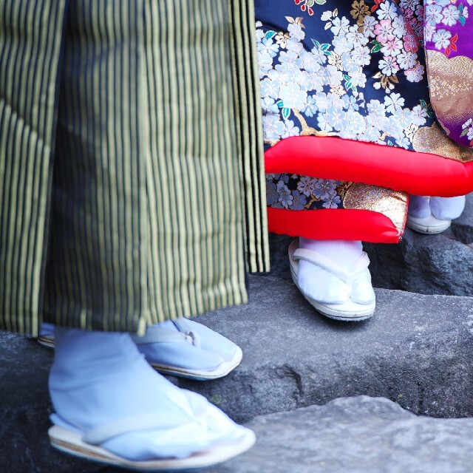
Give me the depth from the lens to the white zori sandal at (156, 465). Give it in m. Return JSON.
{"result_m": 1.22}
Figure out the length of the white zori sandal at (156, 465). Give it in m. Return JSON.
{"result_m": 0.25}
